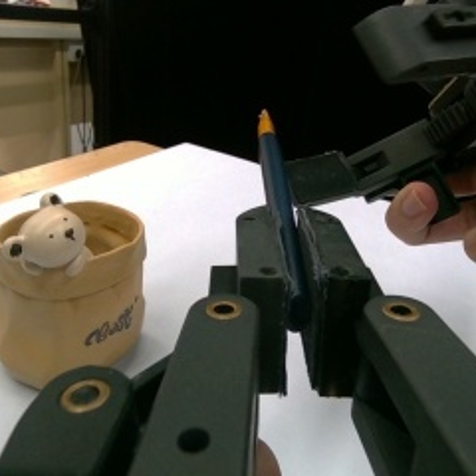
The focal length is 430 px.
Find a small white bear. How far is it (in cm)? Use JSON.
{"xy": [48, 242], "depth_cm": 18.1}
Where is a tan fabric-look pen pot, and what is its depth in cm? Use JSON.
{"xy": [64, 320], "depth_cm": 20.7}
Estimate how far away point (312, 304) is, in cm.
9.0
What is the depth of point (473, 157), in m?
0.213
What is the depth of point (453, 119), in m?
0.196
